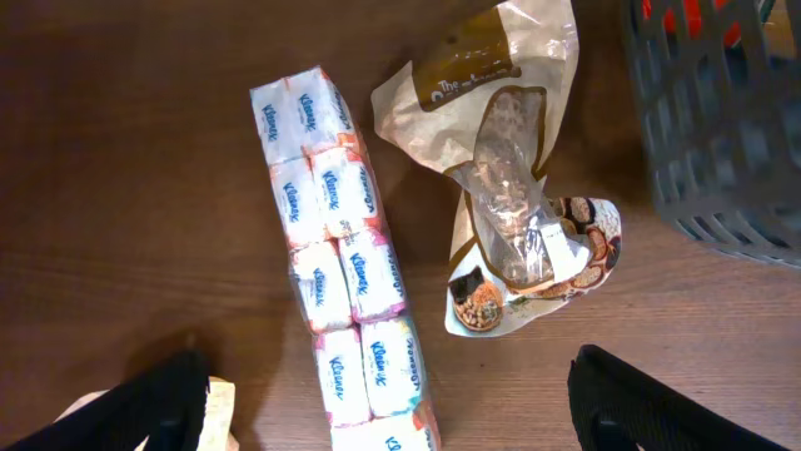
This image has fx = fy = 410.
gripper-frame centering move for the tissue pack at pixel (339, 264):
left 1.5 in / down 2.3 in
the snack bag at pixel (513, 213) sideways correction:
right 2.6 in
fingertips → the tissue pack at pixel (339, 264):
6.2 in
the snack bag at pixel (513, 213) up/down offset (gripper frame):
down 1.0 in
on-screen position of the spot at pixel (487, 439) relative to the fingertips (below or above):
below
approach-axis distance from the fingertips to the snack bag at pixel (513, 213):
5.8 in
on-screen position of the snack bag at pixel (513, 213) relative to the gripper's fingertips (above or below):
above
